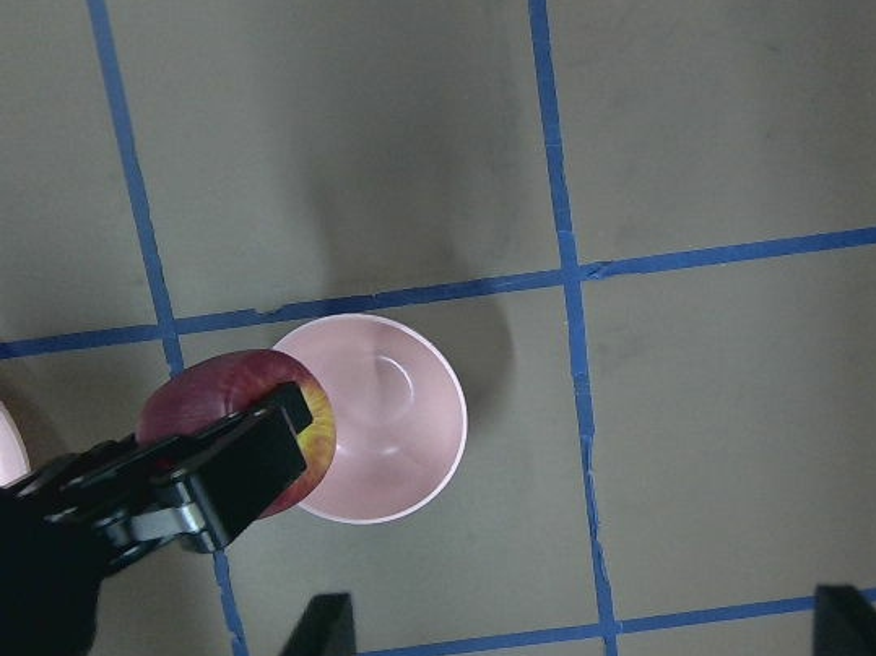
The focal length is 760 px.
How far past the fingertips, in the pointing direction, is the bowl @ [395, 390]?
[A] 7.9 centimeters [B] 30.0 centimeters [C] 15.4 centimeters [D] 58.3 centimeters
B
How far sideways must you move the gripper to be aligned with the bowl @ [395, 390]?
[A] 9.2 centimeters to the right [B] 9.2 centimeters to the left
B
